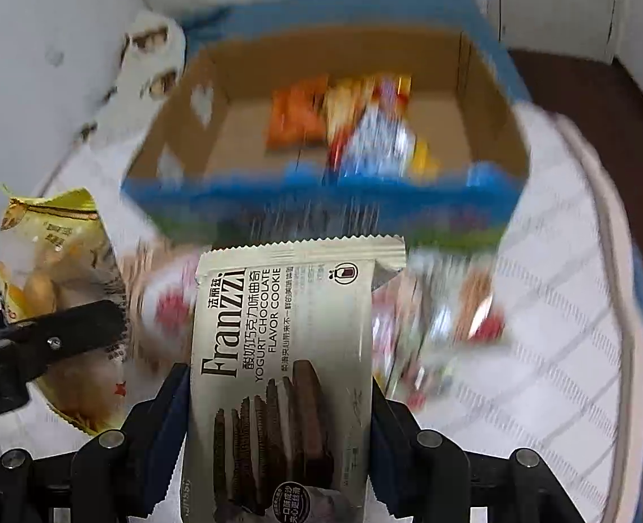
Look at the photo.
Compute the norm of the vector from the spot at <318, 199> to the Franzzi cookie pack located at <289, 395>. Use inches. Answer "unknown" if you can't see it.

around 8.1 inches

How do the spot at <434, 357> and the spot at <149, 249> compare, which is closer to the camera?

the spot at <434, 357>

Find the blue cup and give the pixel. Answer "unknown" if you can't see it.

unknown

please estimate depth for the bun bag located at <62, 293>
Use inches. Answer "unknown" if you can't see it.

around 5.8 inches

